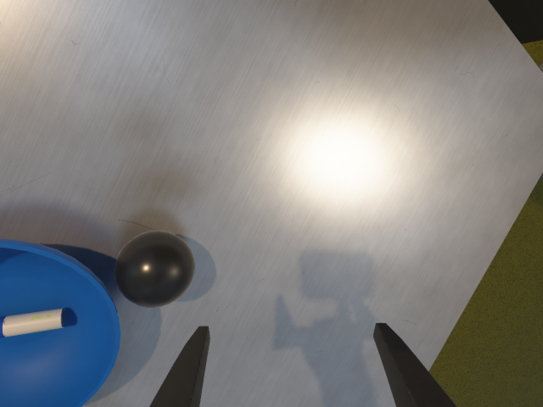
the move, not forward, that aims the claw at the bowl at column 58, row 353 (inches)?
6.8 inches to the left / 4.6 inches down
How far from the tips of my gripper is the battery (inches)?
8.2 inches
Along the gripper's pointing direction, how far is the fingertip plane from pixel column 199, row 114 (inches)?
6.6 inches
